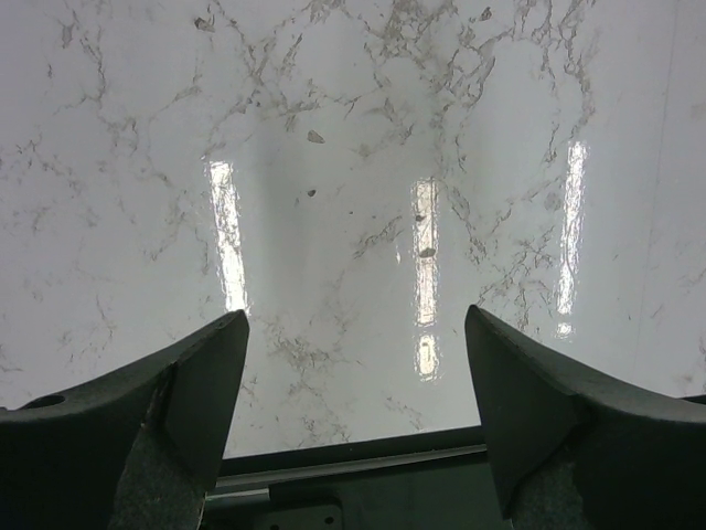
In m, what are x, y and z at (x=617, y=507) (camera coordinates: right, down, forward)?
(0.039, 0.037, 0.065)

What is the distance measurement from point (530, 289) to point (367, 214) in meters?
0.130

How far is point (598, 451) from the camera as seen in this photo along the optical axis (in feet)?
0.219

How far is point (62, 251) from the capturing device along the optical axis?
0.258 meters

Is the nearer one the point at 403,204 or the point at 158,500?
the point at 158,500

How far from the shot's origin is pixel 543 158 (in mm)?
287

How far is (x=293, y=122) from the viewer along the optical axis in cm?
25.9

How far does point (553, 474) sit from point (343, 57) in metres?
0.242

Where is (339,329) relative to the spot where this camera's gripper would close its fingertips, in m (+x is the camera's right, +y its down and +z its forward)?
(-0.012, 0.024, 0.146)

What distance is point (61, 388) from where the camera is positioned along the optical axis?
0.912 feet

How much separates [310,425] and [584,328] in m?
0.216

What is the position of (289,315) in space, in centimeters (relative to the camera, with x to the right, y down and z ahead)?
(-4.6, 3.2, 28.8)

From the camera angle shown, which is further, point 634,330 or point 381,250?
point 634,330

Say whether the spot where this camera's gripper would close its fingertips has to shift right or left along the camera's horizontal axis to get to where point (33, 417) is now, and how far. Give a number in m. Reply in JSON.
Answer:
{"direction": "left", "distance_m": 0.043}

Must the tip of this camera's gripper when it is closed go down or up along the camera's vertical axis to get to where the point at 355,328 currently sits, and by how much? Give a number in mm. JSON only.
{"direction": "down", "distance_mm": 24}

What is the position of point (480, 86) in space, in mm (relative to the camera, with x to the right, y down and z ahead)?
(76, -113, 270)

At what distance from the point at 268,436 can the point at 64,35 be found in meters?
0.275

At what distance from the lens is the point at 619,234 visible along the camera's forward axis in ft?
1.012

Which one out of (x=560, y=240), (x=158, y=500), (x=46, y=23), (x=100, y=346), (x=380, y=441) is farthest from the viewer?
(x=380, y=441)

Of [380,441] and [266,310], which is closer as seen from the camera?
[266,310]

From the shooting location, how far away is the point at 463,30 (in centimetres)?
26.0

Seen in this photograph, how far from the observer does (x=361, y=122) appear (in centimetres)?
26.5

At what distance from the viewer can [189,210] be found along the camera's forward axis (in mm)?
263

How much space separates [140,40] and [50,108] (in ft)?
0.209

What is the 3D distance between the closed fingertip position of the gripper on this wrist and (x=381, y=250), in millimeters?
141

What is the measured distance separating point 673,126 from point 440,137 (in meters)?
0.167

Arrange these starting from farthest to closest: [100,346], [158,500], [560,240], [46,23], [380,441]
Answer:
[380,441] → [560,240] → [100,346] → [46,23] → [158,500]
